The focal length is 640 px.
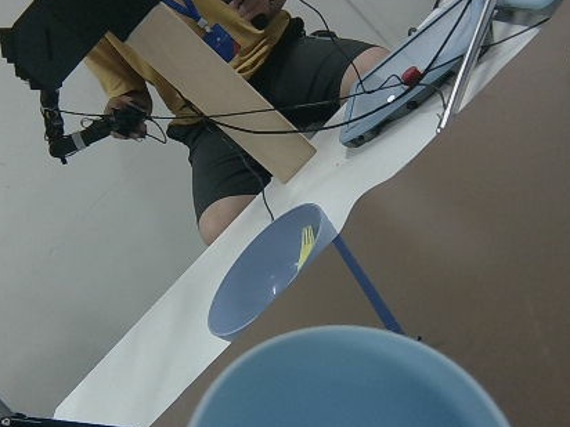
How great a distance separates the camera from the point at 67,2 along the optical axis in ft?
3.557

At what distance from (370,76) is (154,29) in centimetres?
39.2

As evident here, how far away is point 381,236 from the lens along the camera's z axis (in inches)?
22.68

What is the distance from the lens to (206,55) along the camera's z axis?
1.156 m

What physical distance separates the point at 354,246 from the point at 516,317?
23.4cm

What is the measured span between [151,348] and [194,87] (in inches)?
19.13

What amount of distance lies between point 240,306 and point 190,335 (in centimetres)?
31.1

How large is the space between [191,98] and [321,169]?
26.8 centimetres

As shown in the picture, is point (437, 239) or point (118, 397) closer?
point (437, 239)

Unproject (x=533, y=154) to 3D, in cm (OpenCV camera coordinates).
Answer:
(18.7, -4.5, 48.3)

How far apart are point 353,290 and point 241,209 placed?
2.775ft

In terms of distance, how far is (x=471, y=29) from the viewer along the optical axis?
37.53 inches

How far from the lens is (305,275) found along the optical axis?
0.644 metres

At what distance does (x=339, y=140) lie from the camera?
1.081 m

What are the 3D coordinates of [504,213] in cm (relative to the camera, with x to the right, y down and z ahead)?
(15.8, 0.0, 46.1)

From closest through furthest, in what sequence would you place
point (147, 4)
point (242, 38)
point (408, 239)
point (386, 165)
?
point (408, 239) → point (386, 165) → point (147, 4) → point (242, 38)

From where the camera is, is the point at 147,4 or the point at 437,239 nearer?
the point at 437,239

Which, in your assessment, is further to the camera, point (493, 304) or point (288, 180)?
point (288, 180)

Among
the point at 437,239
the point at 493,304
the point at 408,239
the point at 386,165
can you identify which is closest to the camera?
the point at 493,304

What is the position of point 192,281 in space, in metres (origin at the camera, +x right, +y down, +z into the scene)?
(-0.182, 0.135, 1.278)

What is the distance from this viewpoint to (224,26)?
1.624 meters

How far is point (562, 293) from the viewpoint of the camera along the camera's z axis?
0.367 meters

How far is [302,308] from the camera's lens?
0.602m
